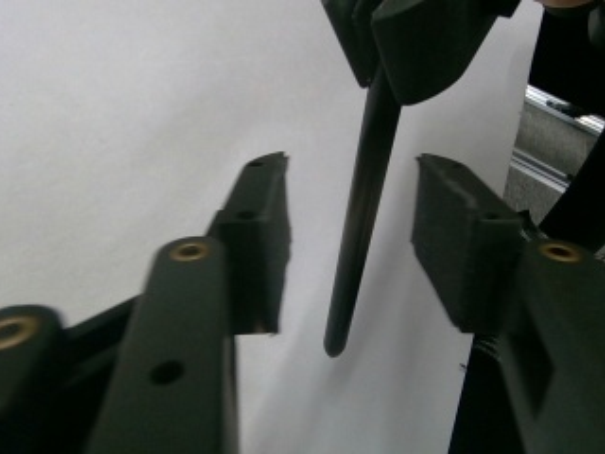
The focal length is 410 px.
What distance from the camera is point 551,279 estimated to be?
0.222 ft

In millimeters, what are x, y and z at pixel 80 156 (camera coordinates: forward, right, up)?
(196, -102, 33)

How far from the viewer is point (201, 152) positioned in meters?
0.211

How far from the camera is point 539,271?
2.75 inches

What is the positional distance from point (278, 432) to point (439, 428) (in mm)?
64

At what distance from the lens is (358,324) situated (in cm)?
17.6

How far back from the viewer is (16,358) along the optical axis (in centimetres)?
5.8

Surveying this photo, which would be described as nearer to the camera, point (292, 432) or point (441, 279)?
point (441, 279)

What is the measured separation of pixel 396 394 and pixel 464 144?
0.165 meters

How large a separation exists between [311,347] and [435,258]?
8.1 cm

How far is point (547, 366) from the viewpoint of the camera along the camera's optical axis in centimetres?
6.3

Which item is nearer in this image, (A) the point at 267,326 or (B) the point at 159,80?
(A) the point at 267,326

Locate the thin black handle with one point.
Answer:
(358, 218)

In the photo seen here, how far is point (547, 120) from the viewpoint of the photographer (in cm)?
134.3

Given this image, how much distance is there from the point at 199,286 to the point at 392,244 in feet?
0.477

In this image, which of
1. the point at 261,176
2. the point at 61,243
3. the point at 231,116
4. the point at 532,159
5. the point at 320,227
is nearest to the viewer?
the point at 261,176

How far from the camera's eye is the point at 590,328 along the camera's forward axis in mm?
57

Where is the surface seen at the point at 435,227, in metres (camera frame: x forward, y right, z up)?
(0.104, 0.034, 0.000)
